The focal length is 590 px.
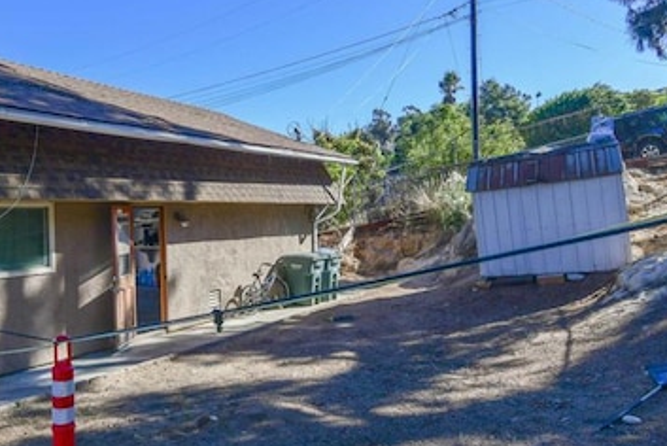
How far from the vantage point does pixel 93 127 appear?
679 centimetres

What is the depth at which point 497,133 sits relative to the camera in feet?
67.4

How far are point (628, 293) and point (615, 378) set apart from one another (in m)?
2.85

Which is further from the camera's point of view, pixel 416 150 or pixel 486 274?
pixel 416 150

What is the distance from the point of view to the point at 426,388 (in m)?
5.76

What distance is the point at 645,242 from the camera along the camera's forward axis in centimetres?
1039

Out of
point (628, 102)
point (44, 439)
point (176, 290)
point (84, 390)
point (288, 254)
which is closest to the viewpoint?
point (44, 439)

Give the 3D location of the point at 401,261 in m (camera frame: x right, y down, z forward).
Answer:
(1.75, 1.06, 16.67)

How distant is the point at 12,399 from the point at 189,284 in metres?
4.43

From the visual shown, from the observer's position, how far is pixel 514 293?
9.73 metres

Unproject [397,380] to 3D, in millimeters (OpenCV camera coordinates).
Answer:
(601, 1570, 6052)

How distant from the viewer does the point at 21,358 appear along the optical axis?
6814 millimetres

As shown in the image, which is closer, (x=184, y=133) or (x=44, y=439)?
(x=44, y=439)

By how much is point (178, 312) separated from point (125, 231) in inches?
74.8

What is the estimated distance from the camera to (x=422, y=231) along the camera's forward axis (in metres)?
17.0

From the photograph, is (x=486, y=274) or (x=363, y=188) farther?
(x=363, y=188)

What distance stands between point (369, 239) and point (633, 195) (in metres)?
7.09

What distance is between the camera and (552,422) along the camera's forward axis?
4705mm

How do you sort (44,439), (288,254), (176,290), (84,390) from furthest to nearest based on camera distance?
(288,254), (176,290), (84,390), (44,439)

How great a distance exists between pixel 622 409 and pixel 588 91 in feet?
129

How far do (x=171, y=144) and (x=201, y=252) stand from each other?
7.09ft

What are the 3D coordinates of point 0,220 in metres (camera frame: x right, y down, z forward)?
(-4.01, -0.04, 6.59)

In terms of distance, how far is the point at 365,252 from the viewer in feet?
57.6
